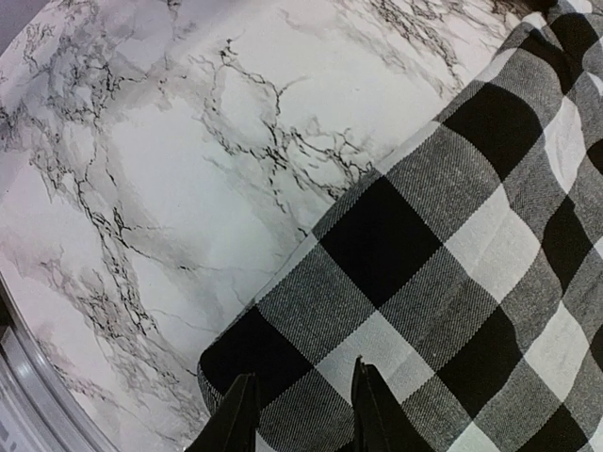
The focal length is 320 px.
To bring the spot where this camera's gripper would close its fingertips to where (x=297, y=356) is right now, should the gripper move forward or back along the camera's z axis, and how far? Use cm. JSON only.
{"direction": "forward", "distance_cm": 4.2}

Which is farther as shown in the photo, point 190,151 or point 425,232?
point 190,151

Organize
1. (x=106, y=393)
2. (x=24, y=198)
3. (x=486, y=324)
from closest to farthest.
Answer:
(x=486, y=324) → (x=106, y=393) → (x=24, y=198)

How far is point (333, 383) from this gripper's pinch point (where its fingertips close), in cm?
4.5

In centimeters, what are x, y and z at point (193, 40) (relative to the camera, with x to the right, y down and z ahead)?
(-6.3, -11.5, 17.6)

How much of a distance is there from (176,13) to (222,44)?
55 mm

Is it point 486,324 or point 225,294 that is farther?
point 225,294

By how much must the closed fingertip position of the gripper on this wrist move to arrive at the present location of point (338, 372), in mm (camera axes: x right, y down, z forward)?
(19, 14, 39)

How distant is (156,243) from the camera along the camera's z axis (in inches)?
6.14

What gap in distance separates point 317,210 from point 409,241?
45 millimetres

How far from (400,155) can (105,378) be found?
0.629 feet

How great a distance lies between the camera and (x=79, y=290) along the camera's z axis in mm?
157

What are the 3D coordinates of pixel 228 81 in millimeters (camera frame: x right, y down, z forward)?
(-36, -79, 168)

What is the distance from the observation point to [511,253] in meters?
0.120

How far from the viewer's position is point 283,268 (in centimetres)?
14.1

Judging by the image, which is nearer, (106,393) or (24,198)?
(106,393)

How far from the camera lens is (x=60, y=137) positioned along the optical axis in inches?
6.95

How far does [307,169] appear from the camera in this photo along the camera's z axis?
15.4 cm

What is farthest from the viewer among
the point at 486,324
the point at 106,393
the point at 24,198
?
the point at 24,198

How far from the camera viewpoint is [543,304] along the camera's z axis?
120mm

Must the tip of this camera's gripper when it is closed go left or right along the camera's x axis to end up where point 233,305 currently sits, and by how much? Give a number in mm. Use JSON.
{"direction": "left", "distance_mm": 29}

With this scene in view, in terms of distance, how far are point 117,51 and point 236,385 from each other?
22.3 centimetres

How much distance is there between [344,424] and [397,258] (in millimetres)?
77

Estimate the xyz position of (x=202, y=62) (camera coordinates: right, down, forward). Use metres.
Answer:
(-0.055, -0.096, 0.172)

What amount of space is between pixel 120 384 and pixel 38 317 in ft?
0.246

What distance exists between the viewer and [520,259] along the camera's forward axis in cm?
11.9

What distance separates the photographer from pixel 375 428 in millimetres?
64
